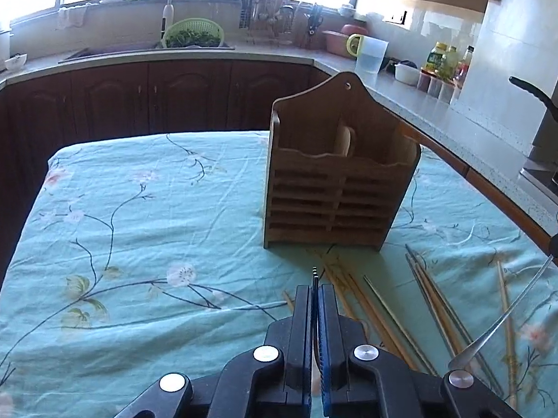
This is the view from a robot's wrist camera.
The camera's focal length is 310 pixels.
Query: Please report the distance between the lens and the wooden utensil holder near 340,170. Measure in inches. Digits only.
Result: 12.5
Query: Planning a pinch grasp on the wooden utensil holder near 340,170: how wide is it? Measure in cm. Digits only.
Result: 15.7
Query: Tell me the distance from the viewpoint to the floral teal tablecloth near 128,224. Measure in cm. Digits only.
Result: 34.9
